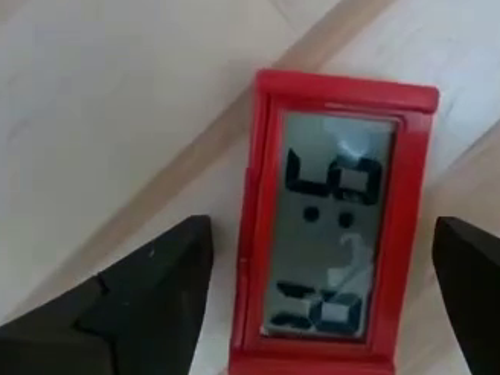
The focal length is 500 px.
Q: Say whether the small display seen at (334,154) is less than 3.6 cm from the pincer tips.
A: yes
